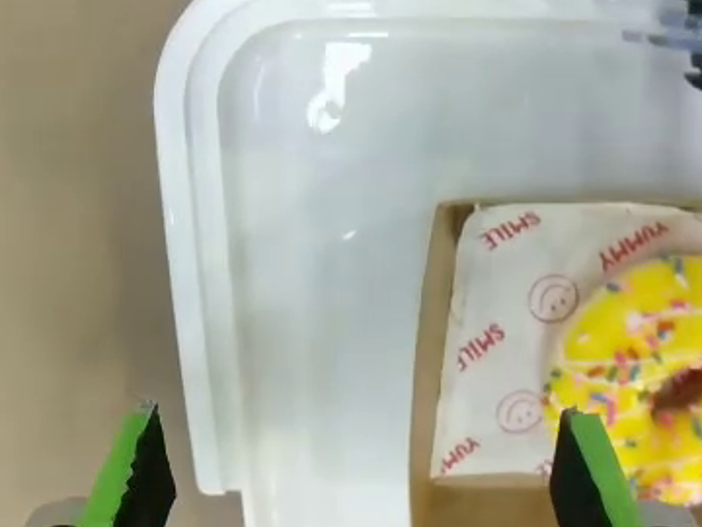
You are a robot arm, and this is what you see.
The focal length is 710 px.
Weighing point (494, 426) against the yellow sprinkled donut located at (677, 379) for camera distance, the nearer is the yellow sprinkled donut located at (677, 379).
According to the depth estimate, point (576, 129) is 0.21 m from the camera.
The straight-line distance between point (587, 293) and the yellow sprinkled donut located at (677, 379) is 0.04 m.
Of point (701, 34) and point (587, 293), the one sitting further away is point (587, 293).
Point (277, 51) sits 0.21 m from the camera.
